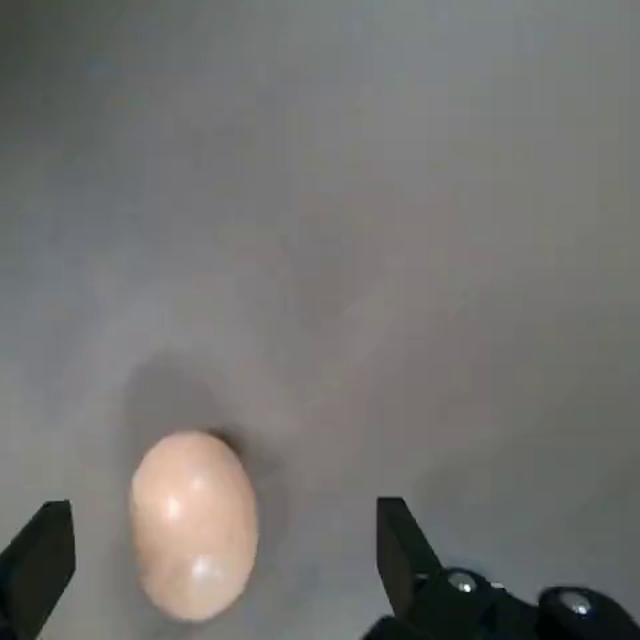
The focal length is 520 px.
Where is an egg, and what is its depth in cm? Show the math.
Location: (195, 520)
Edge pixels: (133, 530), (256, 521)
Span in pixels = √((256 - 133)² + (530 - 521)²) = 123 px
Physical span ≈ 3.8 cm
Distance from the camera = focal length · physical span / span in pixels = 520 · 3.8 / 123 = 16.1 cm
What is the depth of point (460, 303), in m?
0.20
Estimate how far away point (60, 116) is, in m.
0.19
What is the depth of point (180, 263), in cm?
18.9
